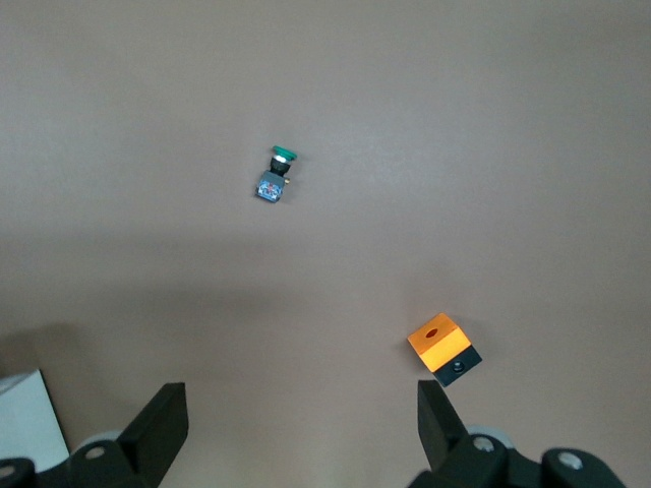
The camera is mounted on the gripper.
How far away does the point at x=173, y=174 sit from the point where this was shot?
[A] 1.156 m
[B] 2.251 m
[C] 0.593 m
[C] 0.593 m
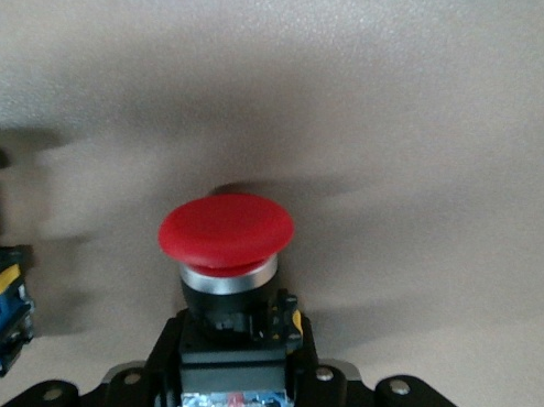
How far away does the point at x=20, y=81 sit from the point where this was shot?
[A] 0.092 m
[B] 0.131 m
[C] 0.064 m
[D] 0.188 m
[B] 0.131 m
